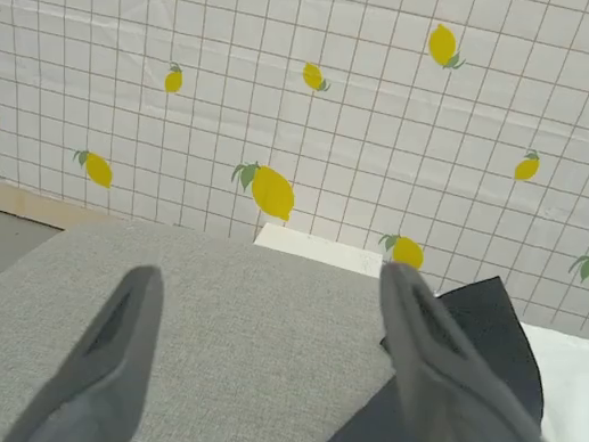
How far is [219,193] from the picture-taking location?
1.043 metres

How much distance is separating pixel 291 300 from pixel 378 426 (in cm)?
13.6

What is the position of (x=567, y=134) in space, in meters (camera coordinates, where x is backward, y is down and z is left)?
(-0.892, -0.132, -0.416)

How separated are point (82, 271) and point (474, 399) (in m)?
0.369

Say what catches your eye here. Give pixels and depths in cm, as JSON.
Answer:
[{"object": "lemon-printed grid wall", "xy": [386, 105], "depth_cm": 92.3}]

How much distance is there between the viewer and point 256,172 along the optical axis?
1011mm

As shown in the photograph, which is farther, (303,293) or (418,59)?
(418,59)

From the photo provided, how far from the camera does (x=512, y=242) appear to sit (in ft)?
3.194

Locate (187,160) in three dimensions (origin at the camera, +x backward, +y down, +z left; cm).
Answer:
(-102.7, -11.4, 19.8)

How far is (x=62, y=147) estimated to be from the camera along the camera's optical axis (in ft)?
3.505

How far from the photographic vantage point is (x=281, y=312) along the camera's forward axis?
1.358 ft

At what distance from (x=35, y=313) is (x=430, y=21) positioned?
28.46 inches

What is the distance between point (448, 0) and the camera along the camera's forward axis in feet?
2.780

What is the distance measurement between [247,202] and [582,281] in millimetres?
592

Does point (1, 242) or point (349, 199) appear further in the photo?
point (1, 242)

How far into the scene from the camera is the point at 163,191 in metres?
1.064

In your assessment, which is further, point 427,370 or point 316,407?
point 316,407

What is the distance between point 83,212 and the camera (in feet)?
3.640
